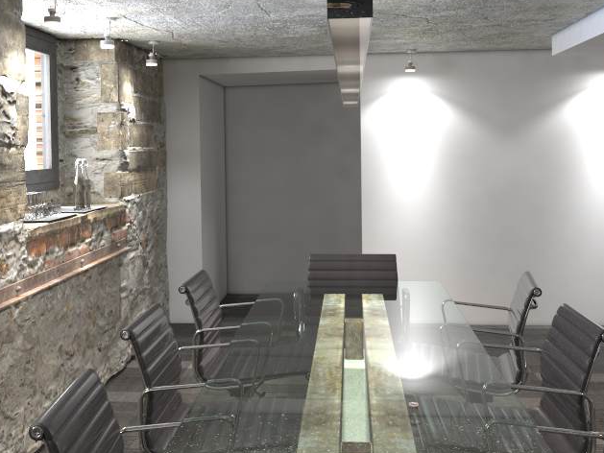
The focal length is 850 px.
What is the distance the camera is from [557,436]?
116 inches

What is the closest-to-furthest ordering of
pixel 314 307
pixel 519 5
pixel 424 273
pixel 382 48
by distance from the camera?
pixel 314 307 < pixel 519 5 < pixel 382 48 < pixel 424 273

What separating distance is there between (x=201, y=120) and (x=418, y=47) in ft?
6.03

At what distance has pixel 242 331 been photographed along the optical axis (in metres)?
3.34

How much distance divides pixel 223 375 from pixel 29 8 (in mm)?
2464

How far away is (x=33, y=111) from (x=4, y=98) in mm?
1428

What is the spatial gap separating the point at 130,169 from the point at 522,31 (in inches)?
108

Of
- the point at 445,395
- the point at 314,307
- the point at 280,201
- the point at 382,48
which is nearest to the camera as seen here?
the point at 445,395

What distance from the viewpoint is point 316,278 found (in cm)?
464

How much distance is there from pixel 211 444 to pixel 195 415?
0.24 meters

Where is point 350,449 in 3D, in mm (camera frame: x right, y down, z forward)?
(114, 525, 2054)

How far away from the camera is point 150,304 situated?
6.28 meters

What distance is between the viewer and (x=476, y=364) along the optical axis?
283 cm

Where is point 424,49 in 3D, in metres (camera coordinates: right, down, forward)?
(0.93, -1.35, 6.44)

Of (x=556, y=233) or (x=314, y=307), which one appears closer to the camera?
(x=314, y=307)

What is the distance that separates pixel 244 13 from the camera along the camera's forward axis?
14.9ft

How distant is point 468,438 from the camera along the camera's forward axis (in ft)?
7.00

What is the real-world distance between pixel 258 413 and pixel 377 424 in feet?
1.07

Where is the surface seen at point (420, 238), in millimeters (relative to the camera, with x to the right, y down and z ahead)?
(930, 92, 6791)

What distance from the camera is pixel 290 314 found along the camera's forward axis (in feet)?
12.0

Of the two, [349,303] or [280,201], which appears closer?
[349,303]

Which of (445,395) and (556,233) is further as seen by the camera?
(556,233)

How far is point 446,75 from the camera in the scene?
666 cm
